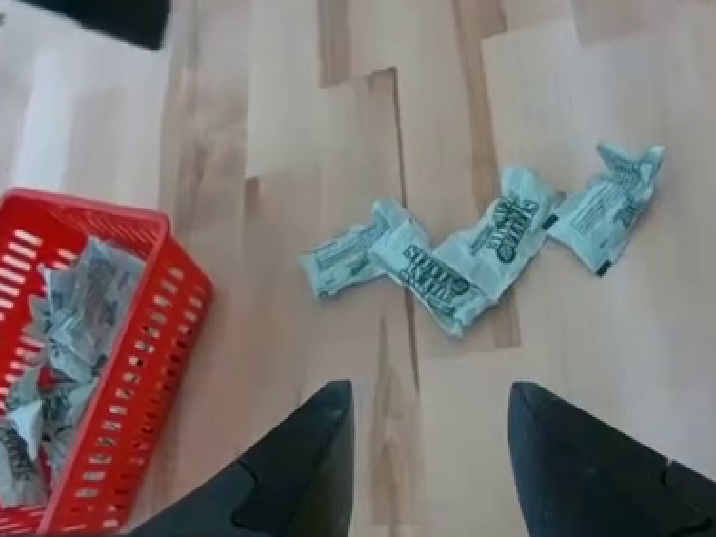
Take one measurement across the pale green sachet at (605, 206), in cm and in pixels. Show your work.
Actual size ≈ 4.2 cm
Edges: (575, 250), (639, 158)
Apparent size = √((639 - 575)² + (250 - 158)²) = 112 px
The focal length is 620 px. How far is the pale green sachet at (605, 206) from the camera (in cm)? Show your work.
Distance from the camera = focal length · actual size / apparent size = 620 · 4.2 / 112 = 23.2 cm
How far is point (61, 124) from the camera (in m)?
0.395
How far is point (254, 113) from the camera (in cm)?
33.6
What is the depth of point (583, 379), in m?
0.231
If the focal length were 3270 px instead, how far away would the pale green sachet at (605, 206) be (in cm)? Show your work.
Distance from the camera = focal length · actual size / apparent size = 3270 · 4.2 / 112 = 122.6 cm
